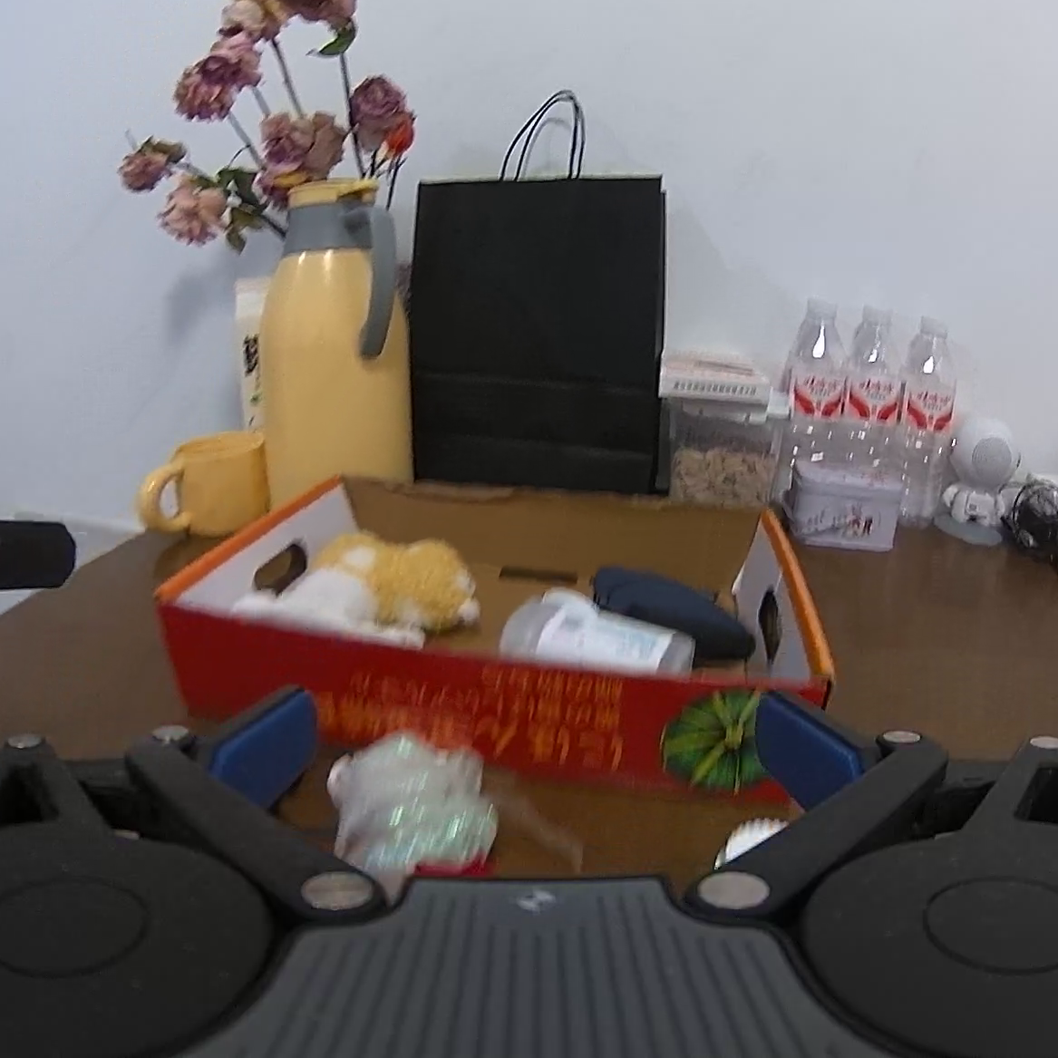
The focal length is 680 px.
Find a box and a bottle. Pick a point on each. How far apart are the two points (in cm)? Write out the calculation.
Box: at (501, 687), depth: about 28.0 cm
Bottle: at (596, 633), depth: about 30.2 cm
Offset across the image: about 4.6 cm
Depth offset = 30.2 - 28.0 = 2.2 cm
Distance = sqrt(offset across the image^2 + depth offset^2) = sqrt(4.6^2 + 2.2^2) = 5.1 cm
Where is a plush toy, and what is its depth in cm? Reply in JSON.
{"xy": [393, 583], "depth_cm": 39.6}
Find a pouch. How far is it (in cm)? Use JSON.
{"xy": [674, 601], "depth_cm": 34.6}
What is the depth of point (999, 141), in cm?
51.9
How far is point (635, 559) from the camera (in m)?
0.490
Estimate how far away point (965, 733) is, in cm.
32.3
